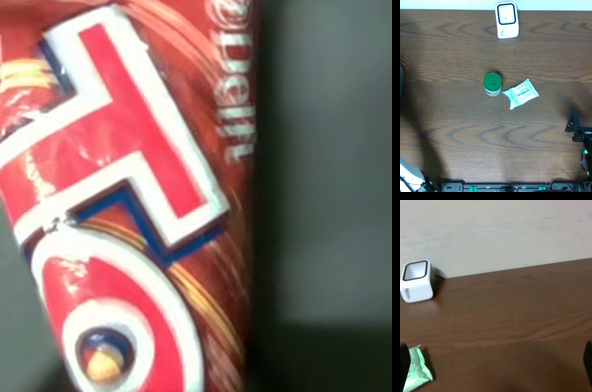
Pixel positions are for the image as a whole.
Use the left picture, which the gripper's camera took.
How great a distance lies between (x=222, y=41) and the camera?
0.071 metres

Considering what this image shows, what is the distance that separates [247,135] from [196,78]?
1.1 cm

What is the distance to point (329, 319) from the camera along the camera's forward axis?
3.79 inches

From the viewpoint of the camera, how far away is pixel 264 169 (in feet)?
0.300

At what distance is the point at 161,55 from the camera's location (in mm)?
69

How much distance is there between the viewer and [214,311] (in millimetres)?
69

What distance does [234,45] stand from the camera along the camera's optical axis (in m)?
0.072

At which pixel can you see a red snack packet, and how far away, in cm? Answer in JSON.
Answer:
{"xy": [123, 199], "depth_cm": 6.7}

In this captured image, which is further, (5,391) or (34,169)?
(5,391)

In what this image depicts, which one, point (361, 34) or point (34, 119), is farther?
point (361, 34)

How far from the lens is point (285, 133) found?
9.1 cm

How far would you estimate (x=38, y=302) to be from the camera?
95mm

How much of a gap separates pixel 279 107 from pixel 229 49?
0.021 meters

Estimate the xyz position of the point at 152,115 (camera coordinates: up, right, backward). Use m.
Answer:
(0.010, -0.006, -0.068)

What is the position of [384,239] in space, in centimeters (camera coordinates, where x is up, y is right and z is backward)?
(-0.7, 3.3, -9.4)

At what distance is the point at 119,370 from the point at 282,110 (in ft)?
0.163

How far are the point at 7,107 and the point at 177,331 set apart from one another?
0.036m
